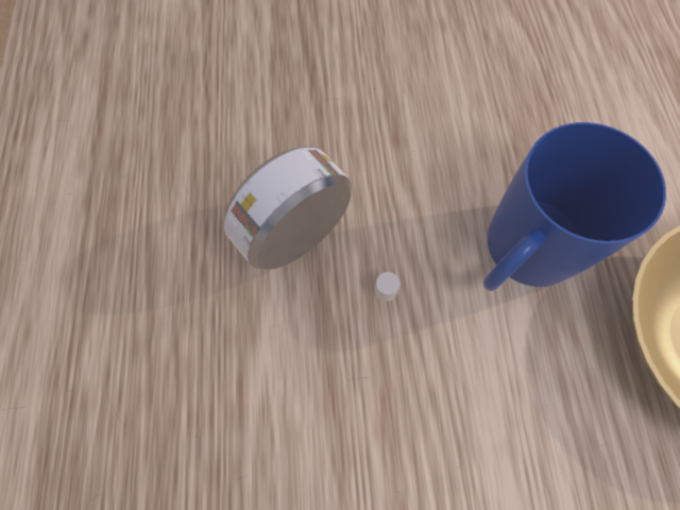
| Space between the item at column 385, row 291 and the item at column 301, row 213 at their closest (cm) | 5 |
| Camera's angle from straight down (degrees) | 21 |
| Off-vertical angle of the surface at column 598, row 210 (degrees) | 3 |
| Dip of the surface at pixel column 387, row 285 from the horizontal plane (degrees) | 0 |
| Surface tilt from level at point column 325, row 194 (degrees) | 90 |
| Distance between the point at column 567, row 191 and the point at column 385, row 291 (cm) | 15 |
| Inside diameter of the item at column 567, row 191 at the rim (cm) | 7 |
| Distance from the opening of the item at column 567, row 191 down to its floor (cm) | 9 |
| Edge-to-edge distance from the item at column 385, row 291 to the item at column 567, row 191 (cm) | 5 |
